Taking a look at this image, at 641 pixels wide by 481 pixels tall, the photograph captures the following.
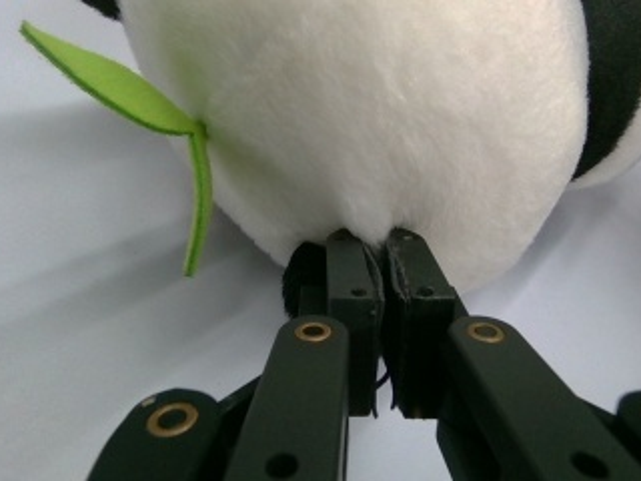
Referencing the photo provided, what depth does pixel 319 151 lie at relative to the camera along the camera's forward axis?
0.11 m

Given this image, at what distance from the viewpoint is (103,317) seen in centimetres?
12.4

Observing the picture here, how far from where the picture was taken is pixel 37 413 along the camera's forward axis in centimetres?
10.7

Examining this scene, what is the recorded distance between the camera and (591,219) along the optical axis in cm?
27.7

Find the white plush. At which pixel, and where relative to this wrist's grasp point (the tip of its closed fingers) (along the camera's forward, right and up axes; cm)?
(391, 111), offset (-0.9, 0.4, 3.9)

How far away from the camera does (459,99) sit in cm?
10.5

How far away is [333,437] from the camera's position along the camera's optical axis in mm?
50

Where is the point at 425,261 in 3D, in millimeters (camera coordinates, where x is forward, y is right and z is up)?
(89, 22, -4)

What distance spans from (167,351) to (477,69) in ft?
0.37

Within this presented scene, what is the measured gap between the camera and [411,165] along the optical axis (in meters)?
0.11

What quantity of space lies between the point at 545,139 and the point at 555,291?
0.446 ft

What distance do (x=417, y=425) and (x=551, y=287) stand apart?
120 mm

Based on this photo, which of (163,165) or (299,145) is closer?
(299,145)

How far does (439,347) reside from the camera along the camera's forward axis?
77mm

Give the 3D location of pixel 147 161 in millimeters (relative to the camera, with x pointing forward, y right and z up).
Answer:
(154, -61, 28)

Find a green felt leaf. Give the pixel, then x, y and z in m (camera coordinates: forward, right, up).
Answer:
[139, 103], at (0.083, -0.034, 0.026)

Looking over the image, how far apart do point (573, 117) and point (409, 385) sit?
8.7cm

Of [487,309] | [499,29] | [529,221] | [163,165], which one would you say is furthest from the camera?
[487,309]
